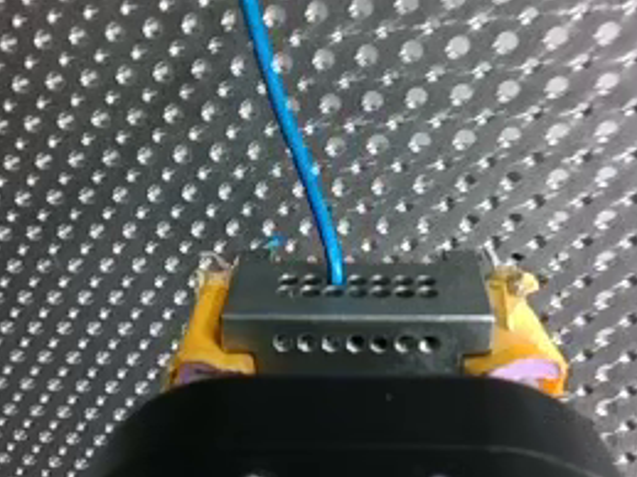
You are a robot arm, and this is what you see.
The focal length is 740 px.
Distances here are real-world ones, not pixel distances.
how far apart pixel (330, 67) and pixel (188, 114) around 76 mm
Let me check the distance from pixel (126, 274) to pixel (35, 345). around 87 mm
Determine whether pixel (35, 345) is positioned at a distance of less than 200 mm from the camera. no
When you look at this photo, can you tell me which of the two, pixel (126, 274) or pixel (574, 301), is positioned farther away from the camera that took it? pixel (126, 274)
Can you tell how far pixel (330, 67) is from the camera? around 334 mm
